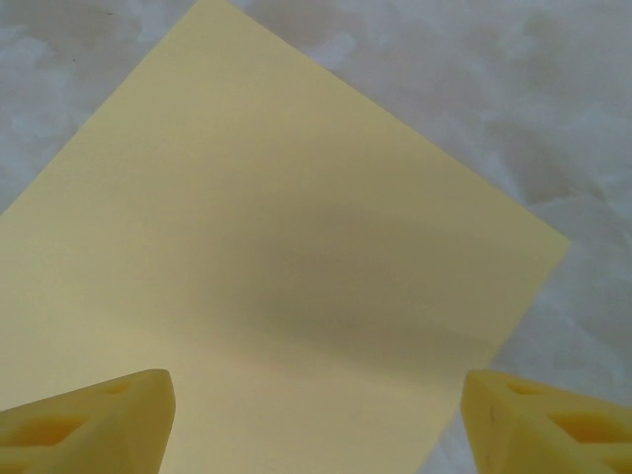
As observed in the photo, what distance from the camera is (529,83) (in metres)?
0.166

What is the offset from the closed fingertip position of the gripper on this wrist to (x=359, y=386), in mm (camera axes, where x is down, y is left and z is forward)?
(19, -16, 53)

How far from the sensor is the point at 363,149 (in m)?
0.160

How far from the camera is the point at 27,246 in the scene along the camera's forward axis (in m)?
0.151

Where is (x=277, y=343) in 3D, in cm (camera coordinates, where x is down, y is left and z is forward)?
(3.9, 1.5, 14.8)

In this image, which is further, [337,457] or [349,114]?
[349,114]

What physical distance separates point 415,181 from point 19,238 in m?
0.159

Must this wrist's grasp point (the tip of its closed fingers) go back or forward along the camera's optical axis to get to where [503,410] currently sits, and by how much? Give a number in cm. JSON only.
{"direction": "back", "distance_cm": 2.0}

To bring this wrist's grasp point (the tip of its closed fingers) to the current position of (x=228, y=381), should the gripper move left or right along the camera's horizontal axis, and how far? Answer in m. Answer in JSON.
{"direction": "left", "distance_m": 0.034}

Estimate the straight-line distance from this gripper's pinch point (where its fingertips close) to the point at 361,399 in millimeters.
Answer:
60

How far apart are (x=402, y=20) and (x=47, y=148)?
160 millimetres

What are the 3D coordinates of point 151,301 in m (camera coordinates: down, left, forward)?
(0.023, 0.063, 0.149)

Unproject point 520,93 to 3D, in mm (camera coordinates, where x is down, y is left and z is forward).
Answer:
(-64, -88, 166)

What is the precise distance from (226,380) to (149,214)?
0.234 feet

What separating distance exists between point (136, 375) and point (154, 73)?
0.428ft

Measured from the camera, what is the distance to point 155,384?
3.30 inches

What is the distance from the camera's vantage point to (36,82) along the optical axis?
6.35 inches

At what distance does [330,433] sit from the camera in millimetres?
143

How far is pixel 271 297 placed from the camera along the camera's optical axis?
150 mm

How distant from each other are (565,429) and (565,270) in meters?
0.104

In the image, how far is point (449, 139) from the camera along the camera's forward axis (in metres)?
0.162

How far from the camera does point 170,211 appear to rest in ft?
0.506

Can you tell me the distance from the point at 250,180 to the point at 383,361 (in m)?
0.088
